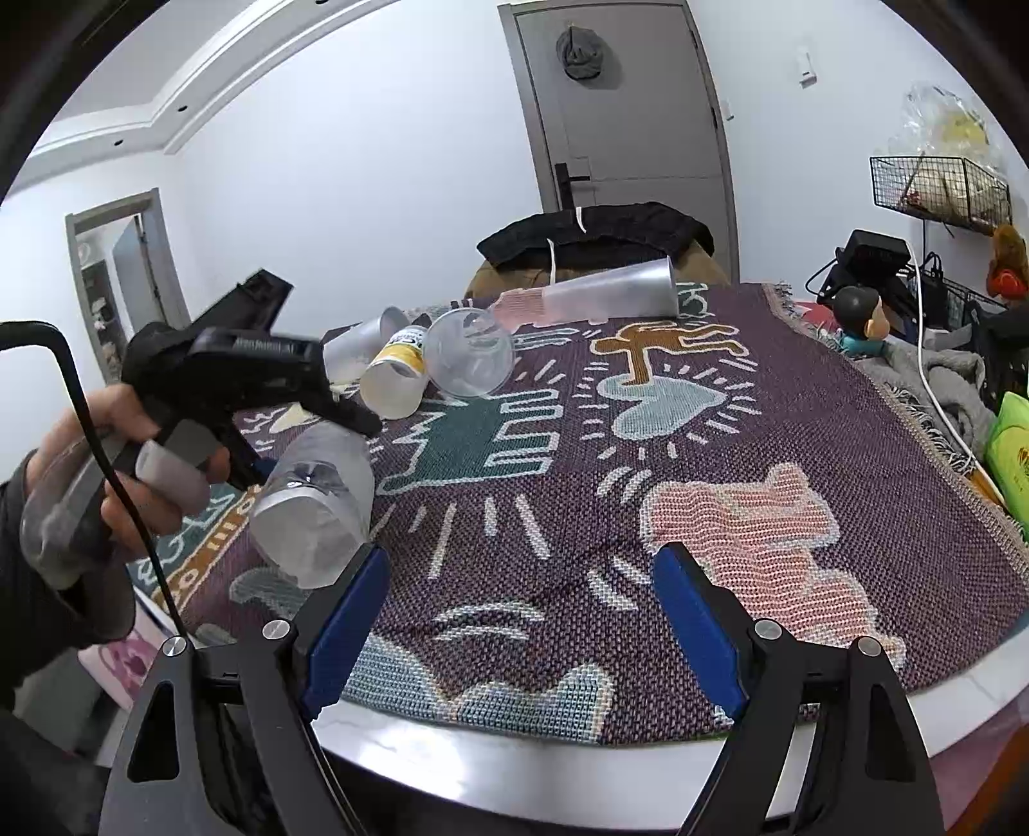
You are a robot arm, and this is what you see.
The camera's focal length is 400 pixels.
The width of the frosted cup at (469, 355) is three inches.
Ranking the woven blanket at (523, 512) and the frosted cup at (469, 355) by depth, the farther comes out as the frosted cup.
